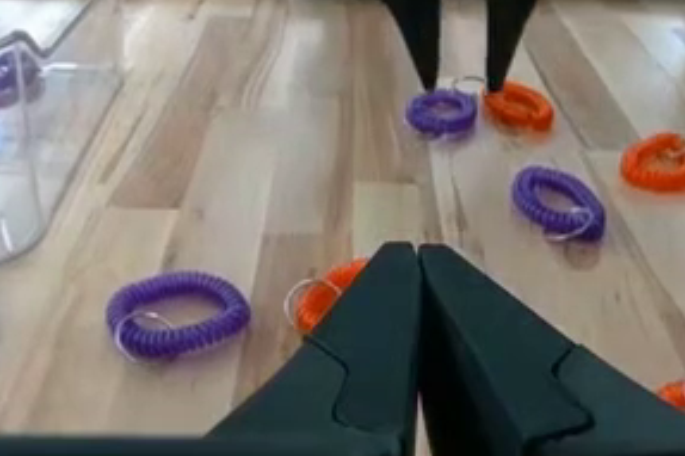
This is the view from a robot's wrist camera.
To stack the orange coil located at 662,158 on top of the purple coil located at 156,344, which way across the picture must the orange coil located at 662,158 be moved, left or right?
left
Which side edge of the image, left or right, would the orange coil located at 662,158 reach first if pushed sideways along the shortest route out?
right
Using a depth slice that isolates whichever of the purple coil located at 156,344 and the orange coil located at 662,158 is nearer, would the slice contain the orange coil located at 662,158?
no
